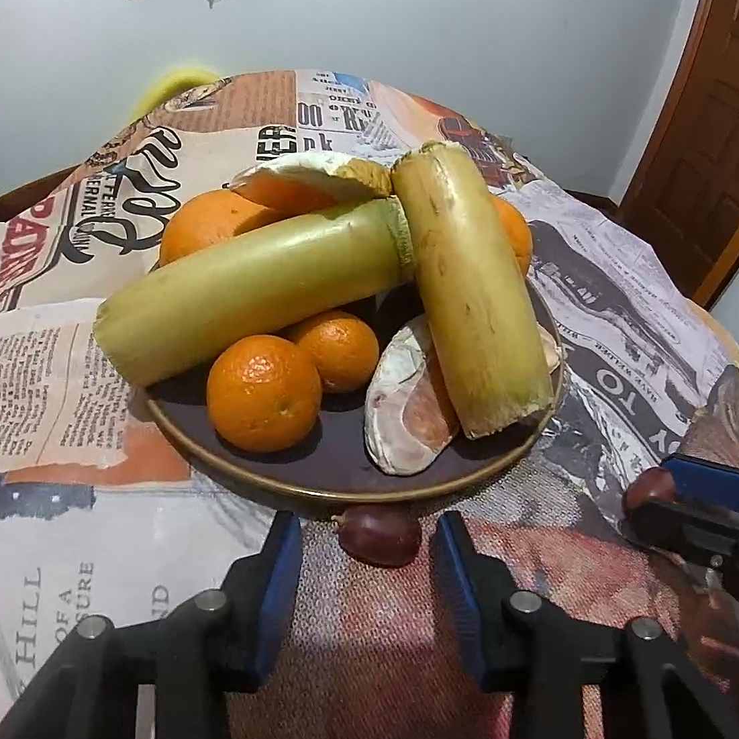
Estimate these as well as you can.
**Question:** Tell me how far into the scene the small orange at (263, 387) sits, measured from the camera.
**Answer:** 4.5 inches

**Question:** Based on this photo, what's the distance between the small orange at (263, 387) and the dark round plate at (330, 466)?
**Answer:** 1.3 inches

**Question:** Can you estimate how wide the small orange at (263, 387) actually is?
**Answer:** 1.4 inches

